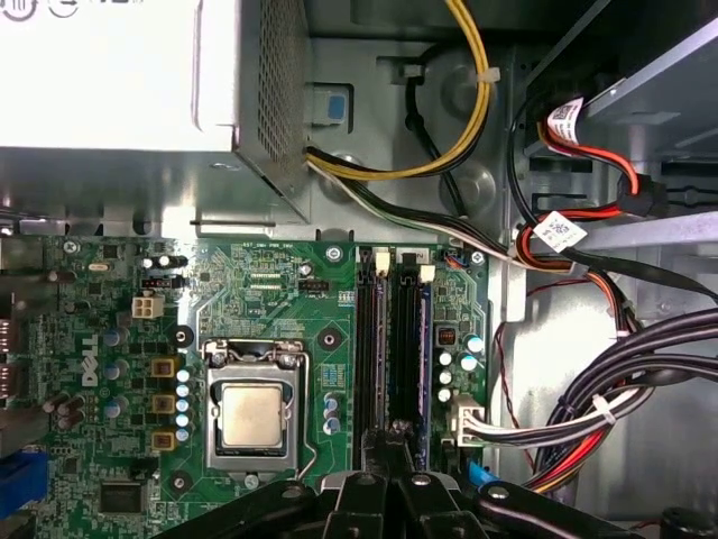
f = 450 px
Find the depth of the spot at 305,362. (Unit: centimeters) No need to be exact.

around 22 centimetres

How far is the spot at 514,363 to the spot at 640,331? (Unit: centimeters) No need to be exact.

around 8 centimetres

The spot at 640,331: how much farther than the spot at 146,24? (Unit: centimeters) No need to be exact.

around 9 centimetres

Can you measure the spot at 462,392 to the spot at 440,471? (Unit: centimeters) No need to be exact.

around 4 centimetres

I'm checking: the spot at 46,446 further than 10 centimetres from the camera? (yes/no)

yes

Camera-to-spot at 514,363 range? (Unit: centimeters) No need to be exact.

around 24 centimetres

